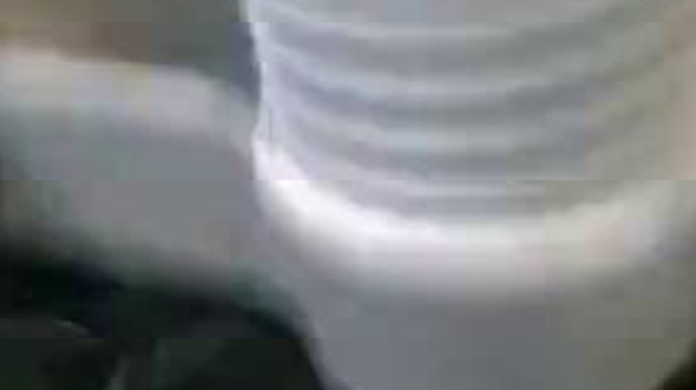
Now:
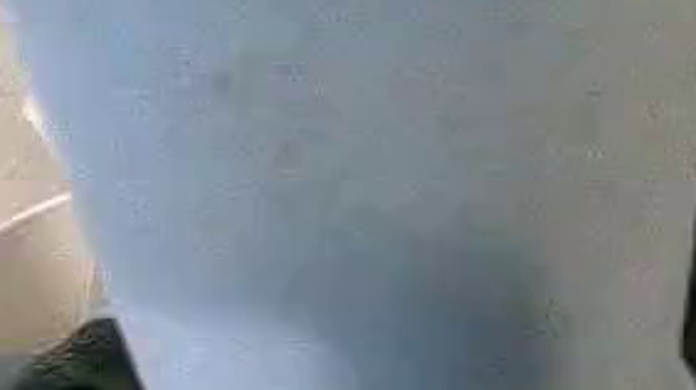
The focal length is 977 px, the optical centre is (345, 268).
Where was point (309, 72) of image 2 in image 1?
out of view
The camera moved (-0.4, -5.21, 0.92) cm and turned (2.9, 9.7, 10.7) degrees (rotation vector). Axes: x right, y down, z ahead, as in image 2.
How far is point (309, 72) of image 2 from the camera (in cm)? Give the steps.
Same point in image 1: out of view, so can't triangulate
Depth ≈ 4.7 cm
